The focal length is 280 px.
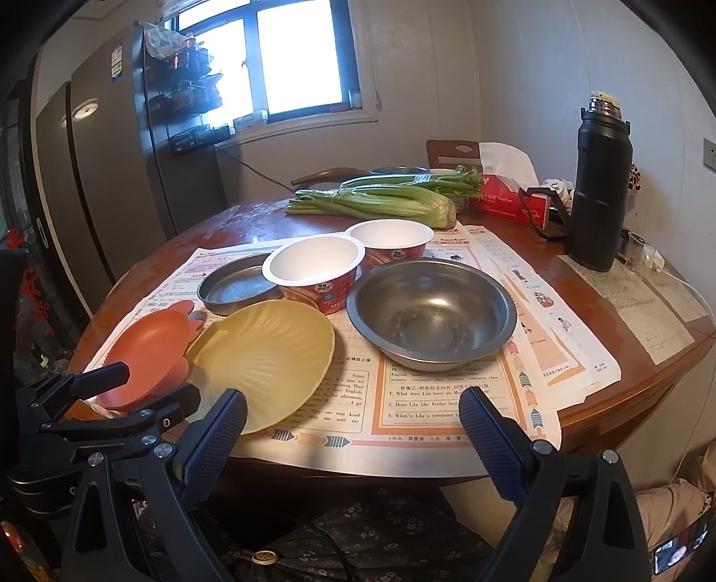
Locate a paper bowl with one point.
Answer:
(313,273)

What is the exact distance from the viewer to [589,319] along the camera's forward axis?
23.8cm

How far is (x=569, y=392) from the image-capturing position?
0.174 metres

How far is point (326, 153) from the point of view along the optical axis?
132.7 centimetres

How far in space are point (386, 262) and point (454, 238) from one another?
0.675 feet

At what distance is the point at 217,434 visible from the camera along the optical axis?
8.2 centimetres

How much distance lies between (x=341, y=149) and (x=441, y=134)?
577mm

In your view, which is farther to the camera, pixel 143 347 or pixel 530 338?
pixel 143 347

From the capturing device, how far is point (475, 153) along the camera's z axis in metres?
1.141

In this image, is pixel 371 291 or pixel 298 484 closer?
pixel 298 484

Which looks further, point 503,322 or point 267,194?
point 267,194

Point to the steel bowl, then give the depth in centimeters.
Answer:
[432,314], 27.3 centimeters

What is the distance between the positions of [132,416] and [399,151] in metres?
1.595

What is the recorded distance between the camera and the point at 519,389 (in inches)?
7.44

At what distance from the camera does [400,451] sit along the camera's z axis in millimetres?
164

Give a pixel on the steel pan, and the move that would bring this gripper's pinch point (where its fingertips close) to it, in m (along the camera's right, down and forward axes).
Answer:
(237,284), offset (-0.168, -0.077, 0.236)

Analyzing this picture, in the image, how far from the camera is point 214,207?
127.7 cm

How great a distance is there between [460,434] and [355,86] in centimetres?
165.0

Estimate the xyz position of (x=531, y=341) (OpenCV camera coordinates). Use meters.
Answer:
(0.171, 0.027, 0.227)

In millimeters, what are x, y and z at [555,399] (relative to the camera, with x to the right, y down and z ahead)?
(163, 71, 173)
